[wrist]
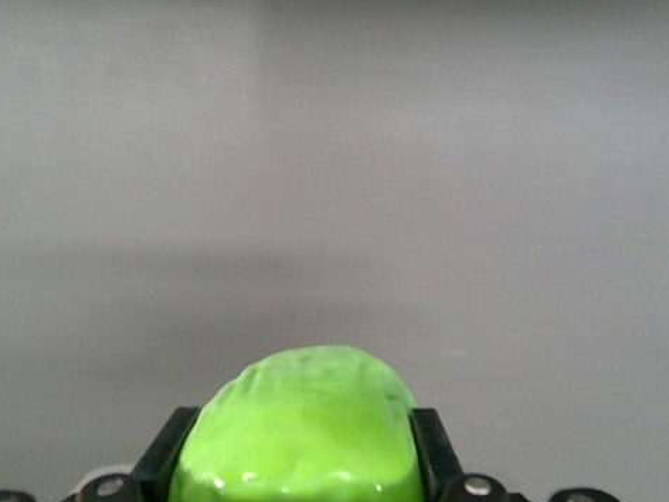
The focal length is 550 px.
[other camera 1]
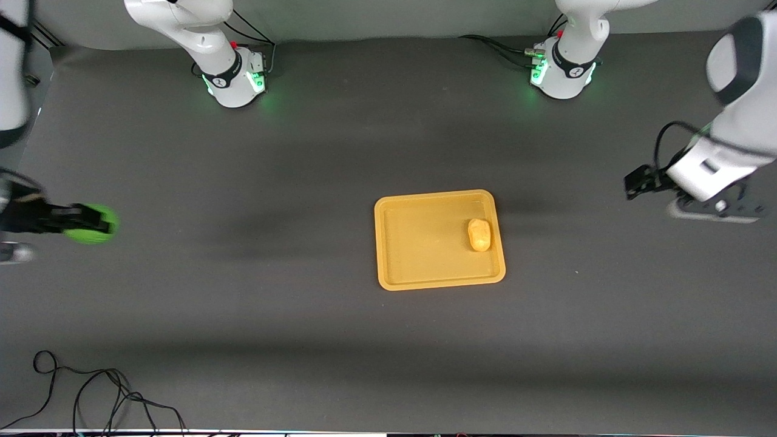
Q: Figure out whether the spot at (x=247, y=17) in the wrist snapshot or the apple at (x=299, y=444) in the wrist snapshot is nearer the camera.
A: the apple at (x=299, y=444) in the wrist snapshot
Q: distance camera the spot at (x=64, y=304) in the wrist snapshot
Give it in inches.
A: ~21.8 inches
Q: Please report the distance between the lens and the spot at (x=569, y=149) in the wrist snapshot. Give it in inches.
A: ~18.8 inches
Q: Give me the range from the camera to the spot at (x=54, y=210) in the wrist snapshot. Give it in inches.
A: ~21.0 inches
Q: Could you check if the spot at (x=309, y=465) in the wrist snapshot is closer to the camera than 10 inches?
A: yep
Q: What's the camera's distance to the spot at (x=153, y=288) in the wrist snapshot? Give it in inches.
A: ~21.3 inches
